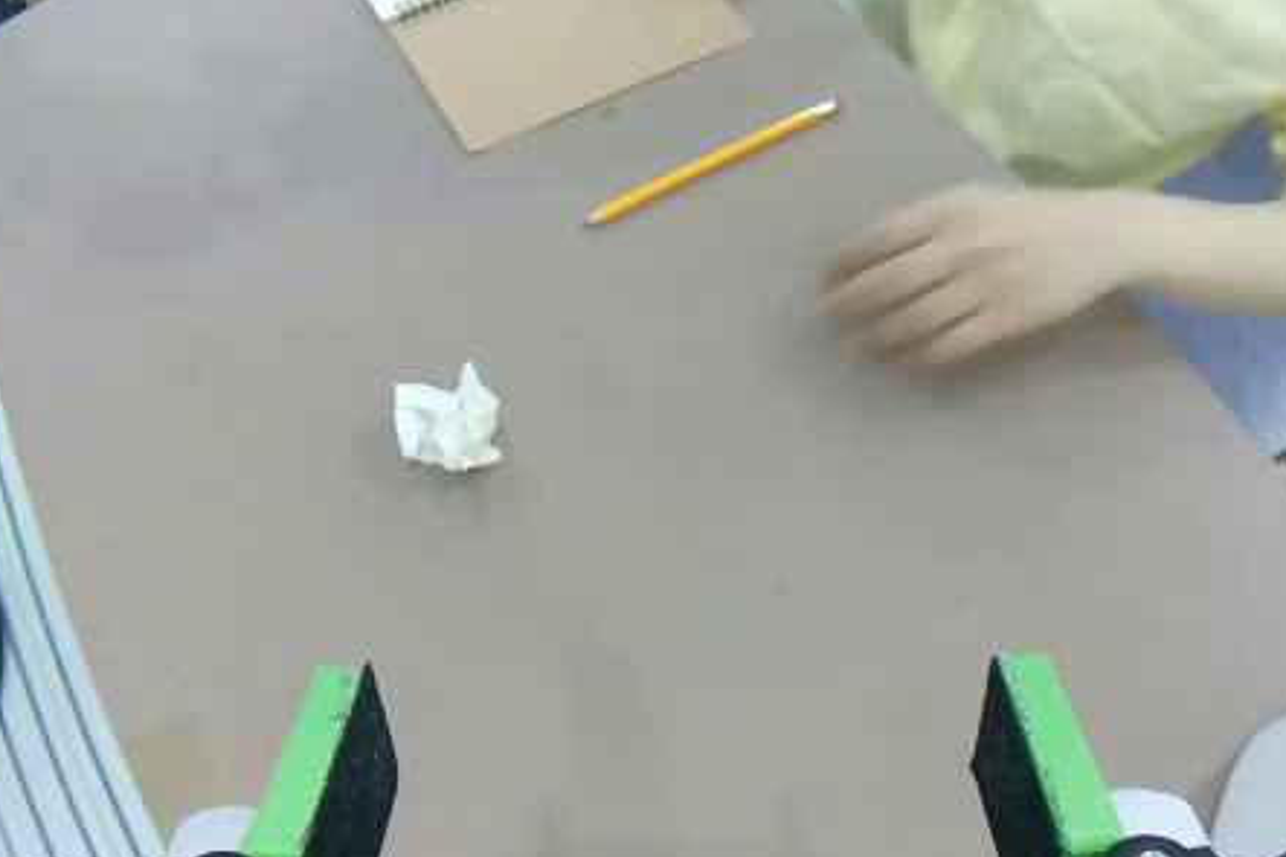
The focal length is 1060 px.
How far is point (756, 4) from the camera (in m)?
0.69
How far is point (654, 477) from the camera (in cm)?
51.8
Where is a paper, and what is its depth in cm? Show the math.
Position in the image: (454, 416)
Endpoints: (395, 435), (497, 409)
Span in pixels = √((497 − 395)² + (435 − 409)²) = 105 px
True span ≈ 5.3 cm
Distance = focal length × true span / span in pixels = 1060 × 5.3 / 105 = 53.5 cm
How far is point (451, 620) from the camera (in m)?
0.48
